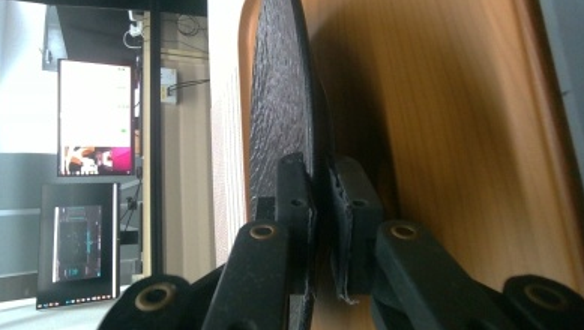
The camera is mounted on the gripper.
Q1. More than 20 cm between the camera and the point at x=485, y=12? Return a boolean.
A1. False

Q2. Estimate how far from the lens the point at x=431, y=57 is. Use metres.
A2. 0.123 m or so.

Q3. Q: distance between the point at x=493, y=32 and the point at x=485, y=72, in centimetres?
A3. Around 1.2 cm, point to point.

